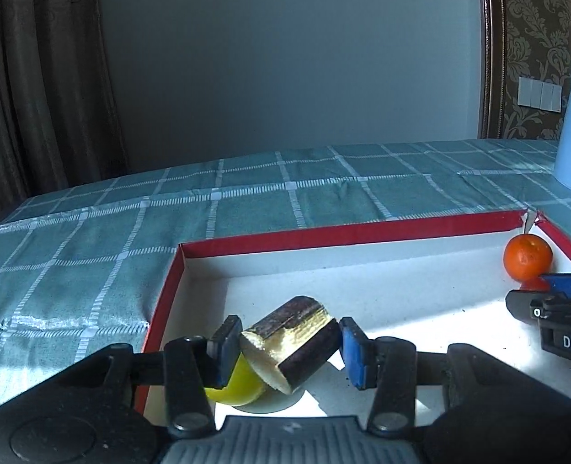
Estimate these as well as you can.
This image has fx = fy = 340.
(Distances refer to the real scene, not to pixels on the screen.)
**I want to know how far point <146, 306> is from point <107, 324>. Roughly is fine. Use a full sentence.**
The segment joining point <146, 306> and point <107, 324> has a length of 3cm.

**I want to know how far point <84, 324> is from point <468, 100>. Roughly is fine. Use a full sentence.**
The segment joining point <84, 324> and point <468, 100> has a length of 111cm.

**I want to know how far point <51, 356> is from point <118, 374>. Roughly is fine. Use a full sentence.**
The segment joining point <51, 356> and point <118, 374> has a length of 18cm.

